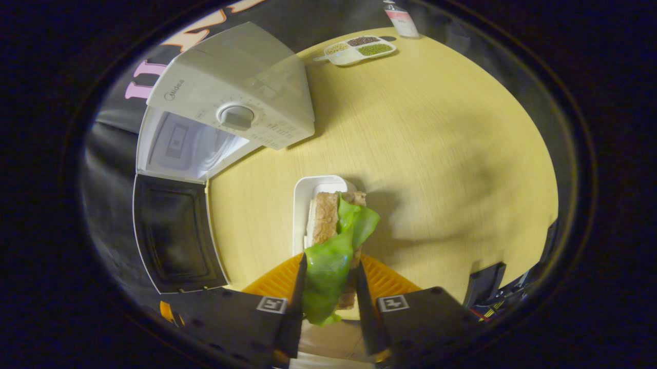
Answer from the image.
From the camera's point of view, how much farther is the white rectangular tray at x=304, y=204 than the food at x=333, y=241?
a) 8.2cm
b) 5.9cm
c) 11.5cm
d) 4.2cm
c)
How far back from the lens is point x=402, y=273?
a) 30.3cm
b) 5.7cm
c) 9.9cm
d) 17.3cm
d)
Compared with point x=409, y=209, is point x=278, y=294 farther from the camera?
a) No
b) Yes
a)
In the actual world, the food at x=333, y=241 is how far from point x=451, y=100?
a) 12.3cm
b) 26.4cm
b)
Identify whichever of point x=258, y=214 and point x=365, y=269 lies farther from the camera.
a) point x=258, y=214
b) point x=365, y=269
a)
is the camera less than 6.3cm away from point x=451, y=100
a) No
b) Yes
a)
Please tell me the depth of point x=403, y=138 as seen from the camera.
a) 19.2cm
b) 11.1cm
a)
